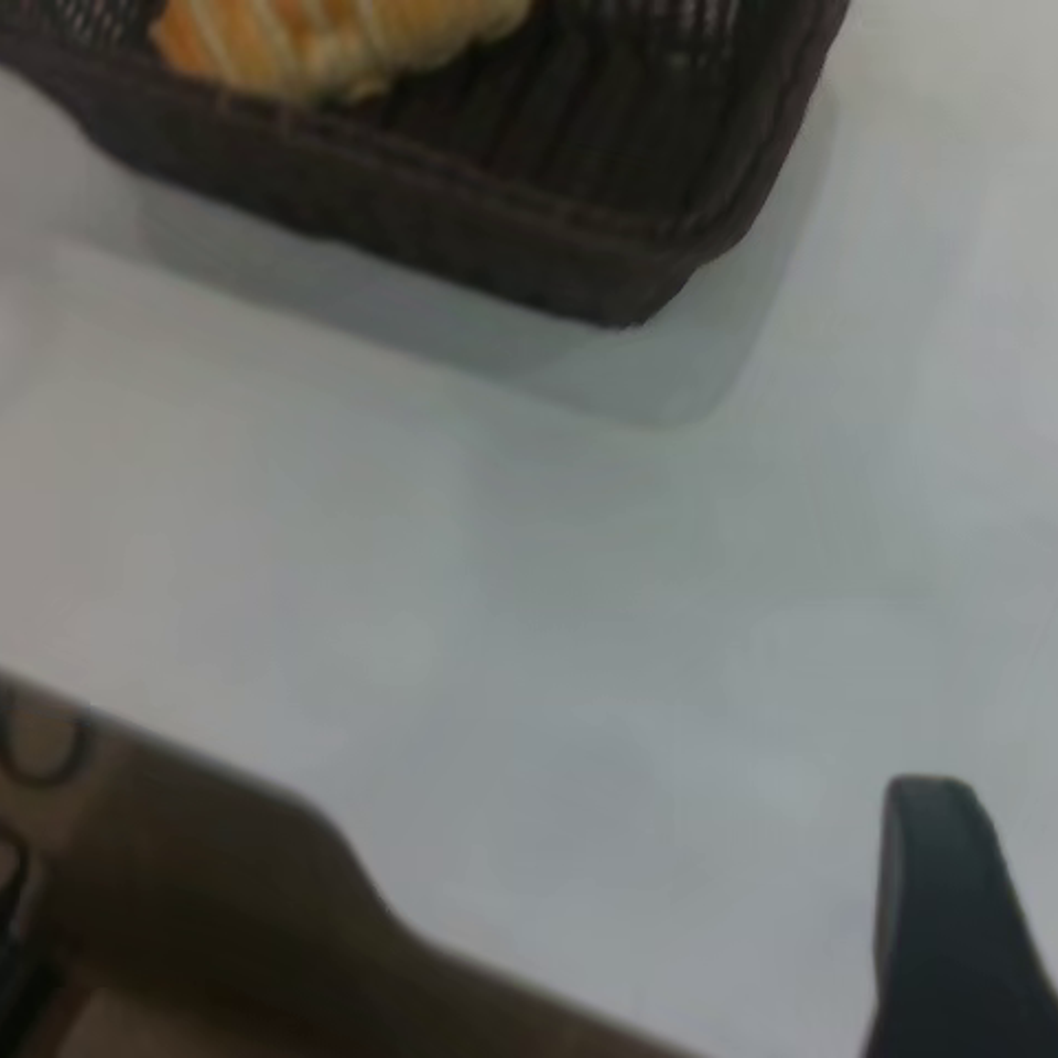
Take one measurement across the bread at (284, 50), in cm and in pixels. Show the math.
True span ≈ 11.2 cm
Endpoints: (159, 50), (463, 50)
Span in pixels = 463 - 159 = 304 px
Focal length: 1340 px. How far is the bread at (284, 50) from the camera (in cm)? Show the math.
Distance from the camera = focal length · true span / span in pixels = 1340 · 11.2 / 304 = 49.4 cm
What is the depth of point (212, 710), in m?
0.443
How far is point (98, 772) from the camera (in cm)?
131.5
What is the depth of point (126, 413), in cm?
49.3
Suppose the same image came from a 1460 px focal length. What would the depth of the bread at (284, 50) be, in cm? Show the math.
Distance from the camera = focal length · true span / span in pixels = 1460 · 11.2 / 304 = 53.8 cm
